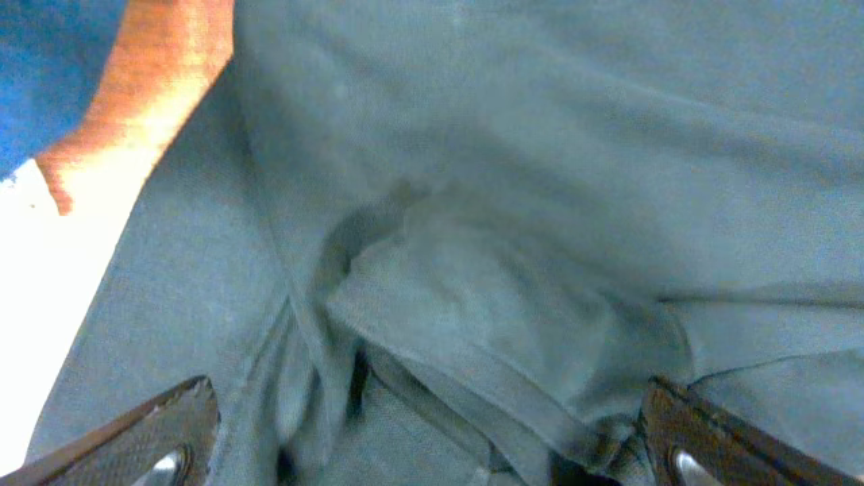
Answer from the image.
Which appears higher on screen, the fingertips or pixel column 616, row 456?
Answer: the fingertips
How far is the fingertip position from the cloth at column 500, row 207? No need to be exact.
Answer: approximately 4 inches
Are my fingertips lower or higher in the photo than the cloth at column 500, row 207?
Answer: lower
